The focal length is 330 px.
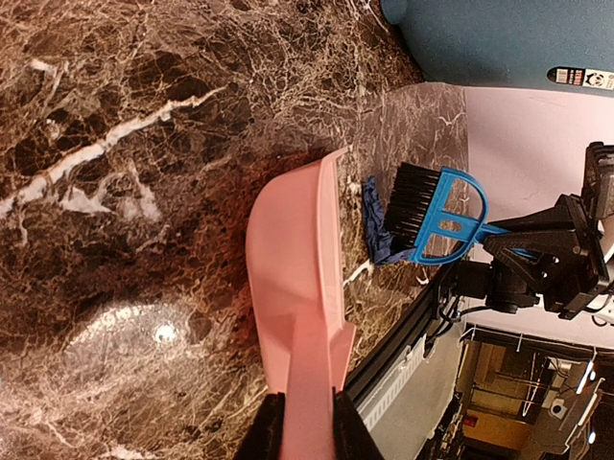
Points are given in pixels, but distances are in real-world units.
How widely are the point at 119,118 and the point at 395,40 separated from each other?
0.289 metres

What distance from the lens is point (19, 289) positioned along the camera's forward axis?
0.088 meters

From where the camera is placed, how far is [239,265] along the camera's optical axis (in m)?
0.171

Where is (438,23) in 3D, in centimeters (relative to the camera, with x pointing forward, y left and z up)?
(23.8, -12.7, 18.8)

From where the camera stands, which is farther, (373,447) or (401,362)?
(401,362)

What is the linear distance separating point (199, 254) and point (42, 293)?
7.5cm

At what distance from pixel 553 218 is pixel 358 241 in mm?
172

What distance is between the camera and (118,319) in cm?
12.1

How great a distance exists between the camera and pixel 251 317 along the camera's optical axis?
182 mm

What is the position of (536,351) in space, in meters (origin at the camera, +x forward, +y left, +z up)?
(0.616, -0.576, -0.291)

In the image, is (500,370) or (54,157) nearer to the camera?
(54,157)

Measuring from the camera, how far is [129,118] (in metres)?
0.116

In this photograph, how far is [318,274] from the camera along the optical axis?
0.387 ft

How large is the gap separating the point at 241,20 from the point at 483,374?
17.006ft

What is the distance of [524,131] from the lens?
21.29 inches

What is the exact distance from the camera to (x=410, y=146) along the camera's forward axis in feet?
1.088

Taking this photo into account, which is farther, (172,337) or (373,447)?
(172,337)

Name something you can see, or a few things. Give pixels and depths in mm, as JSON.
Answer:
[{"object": "scrap", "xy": [375, 231], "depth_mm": 271}, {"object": "dustpan", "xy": [293, 268], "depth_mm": 123}]
